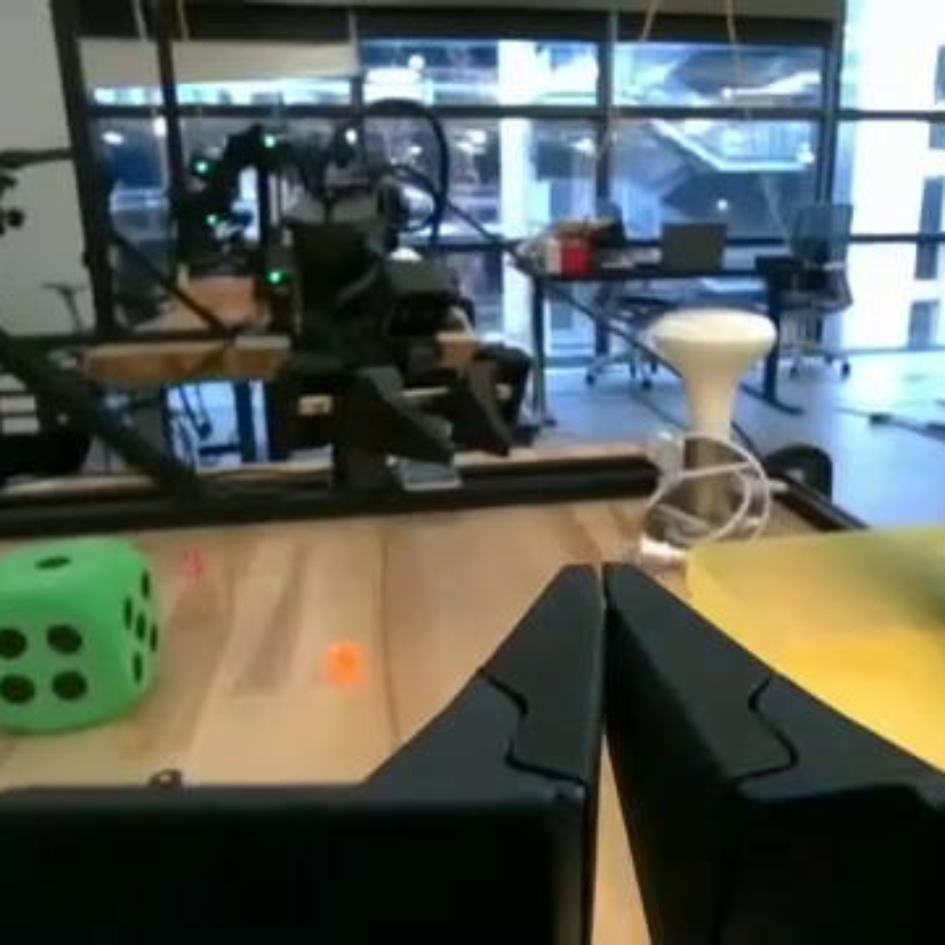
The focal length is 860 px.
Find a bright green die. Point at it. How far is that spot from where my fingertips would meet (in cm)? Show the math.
Where the fingertips would meet: pixel (619, 615), depth ≈ 10.9 cm
Bright green die: pixel (56, 620), depth ≈ 41.9 cm
Forward = object depth - fingertip depth = 41.9 - 10.9 = 31.0 cm
Right of the fingertips ≈ -24.7 cm
Down from the fingertips ≈ 5.6 cm
Distance = √(forward² + right² + down²) = √(31.0² + (-24.7)² + 5.6²) = 40.0 cm
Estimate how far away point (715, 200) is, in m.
4.606
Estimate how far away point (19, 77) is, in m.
3.194
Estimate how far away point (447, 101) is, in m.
4.250
